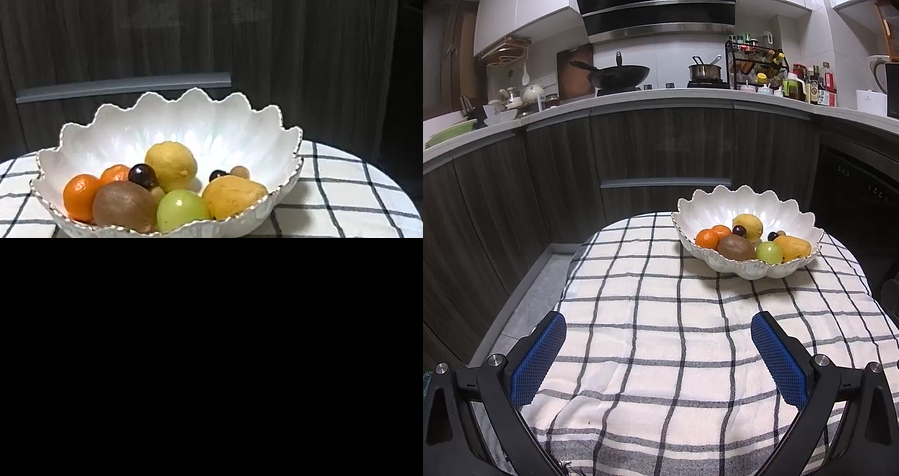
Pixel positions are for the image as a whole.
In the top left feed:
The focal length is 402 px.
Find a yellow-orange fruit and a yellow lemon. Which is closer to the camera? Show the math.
Yellow-orange fruit: pixel (233, 197), depth ~ 36.1 cm
Yellow lemon: pixel (171, 166), depth ~ 40.8 cm
Depths: 36.1 < 40.8
Closer: yellow-orange fruit
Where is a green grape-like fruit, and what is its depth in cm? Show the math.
Position in the image: (183, 210)
Edges: (156, 216), (201, 201)
Apparent size = sqrt((201 - 156)**2 + (216 - 201)**2) = 47 px
Actual size ~ 4.4 cm
Depth = focal length * actual size / apparent size = 402 * 4.4 / 47 = 37.6 cm
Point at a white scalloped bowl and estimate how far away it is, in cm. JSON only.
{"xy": [247, 130], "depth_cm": 49.4}
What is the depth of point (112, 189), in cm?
35.9
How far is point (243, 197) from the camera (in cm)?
35.7
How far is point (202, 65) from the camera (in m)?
0.953
